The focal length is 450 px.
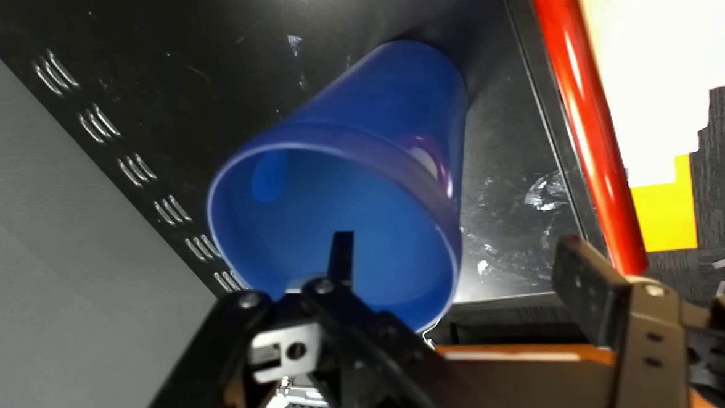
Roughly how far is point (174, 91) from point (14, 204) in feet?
0.833

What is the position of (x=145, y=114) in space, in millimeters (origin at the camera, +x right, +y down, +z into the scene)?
(-146, -60, 310)

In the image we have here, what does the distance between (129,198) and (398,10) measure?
0.916 feet

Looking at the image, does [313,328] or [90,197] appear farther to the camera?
[90,197]

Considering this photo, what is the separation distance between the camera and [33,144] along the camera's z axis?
44.2 cm

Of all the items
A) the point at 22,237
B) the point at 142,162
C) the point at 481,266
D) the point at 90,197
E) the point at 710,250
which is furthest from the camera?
the point at 710,250

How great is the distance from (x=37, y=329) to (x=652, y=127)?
0.905 metres

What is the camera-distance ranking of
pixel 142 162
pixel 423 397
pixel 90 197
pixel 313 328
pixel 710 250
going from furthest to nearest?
1. pixel 710 250
2. pixel 90 197
3. pixel 142 162
4. pixel 313 328
5. pixel 423 397

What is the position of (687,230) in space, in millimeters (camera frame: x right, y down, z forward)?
(1072, 87, 1461)

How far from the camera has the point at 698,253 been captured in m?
1.504

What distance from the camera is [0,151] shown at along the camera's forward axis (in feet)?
1.382

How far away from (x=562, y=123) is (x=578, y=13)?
1.96 inches

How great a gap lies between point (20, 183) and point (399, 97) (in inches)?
16.84

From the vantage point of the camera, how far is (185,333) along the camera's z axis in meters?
0.561

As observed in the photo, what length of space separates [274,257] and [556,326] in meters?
2.122

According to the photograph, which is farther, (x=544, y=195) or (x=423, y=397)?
(x=544, y=195)

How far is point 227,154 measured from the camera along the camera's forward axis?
308 millimetres

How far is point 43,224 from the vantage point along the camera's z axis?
44.4 cm

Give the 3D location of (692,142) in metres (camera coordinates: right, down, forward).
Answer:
(0.573, -0.107, 0.768)

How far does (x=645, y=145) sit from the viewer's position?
79.1cm

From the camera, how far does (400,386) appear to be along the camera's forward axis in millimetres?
80

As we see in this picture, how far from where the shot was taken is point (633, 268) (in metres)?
0.260

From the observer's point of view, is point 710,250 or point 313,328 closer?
point 313,328
